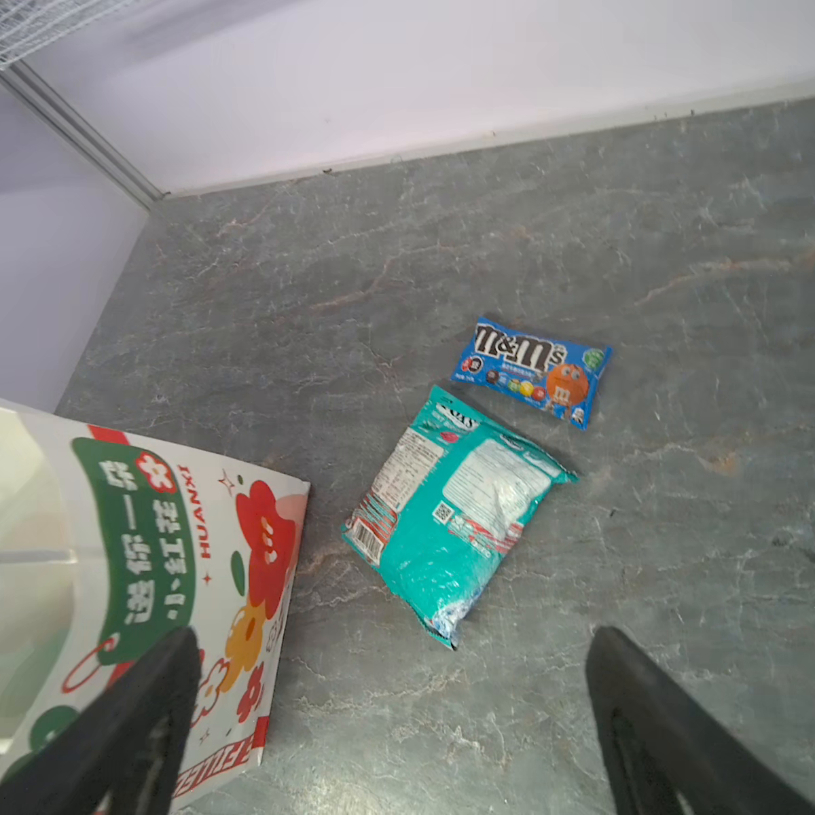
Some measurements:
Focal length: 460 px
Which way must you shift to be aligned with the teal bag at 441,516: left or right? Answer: Right
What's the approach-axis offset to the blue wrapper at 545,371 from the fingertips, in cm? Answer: 27 centimetres
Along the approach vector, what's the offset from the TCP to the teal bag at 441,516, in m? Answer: 0.20 metres
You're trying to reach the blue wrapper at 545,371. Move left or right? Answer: Right
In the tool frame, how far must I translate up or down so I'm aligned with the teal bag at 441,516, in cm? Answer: 14 centimetres down
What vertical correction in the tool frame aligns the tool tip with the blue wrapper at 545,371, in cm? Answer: 6 centimetres down
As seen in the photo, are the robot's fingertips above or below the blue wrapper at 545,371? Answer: Below
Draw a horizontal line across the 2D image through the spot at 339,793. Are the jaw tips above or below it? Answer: Above
